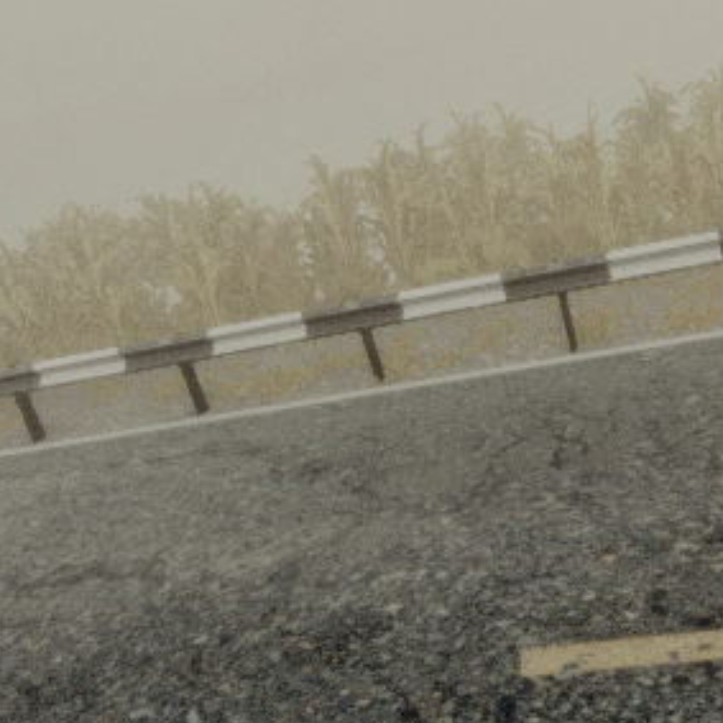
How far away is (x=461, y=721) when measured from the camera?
4203 mm

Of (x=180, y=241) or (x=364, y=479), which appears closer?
(x=364, y=479)

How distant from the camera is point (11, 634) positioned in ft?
20.2

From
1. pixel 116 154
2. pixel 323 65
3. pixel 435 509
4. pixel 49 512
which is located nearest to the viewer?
pixel 435 509

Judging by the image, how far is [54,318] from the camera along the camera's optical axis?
11405 mm

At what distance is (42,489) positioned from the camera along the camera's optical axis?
827cm

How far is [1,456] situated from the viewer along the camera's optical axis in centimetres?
950

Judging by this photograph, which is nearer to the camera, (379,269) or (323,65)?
(379,269)

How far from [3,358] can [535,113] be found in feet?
59.8

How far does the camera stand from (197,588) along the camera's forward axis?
591 centimetres

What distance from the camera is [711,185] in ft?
32.0

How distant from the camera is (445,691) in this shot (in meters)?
4.40

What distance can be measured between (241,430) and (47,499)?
5.71 ft

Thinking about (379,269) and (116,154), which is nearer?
(379,269)

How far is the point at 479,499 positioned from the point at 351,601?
1110 mm

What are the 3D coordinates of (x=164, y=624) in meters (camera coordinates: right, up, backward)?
(-1.18, -1.58, -5.68)

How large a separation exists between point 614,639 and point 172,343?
5.60 m

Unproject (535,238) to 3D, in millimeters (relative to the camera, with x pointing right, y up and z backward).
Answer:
(2432, 1723, -11007)

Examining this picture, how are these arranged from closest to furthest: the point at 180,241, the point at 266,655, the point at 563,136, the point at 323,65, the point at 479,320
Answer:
1. the point at 266,655
2. the point at 479,320
3. the point at 180,241
4. the point at 563,136
5. the point at 323,65

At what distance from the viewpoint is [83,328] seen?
1146 centimetres

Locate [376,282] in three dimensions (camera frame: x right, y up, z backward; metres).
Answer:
(0.25, 1.13, -11.16)

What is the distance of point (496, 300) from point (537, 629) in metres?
3.64
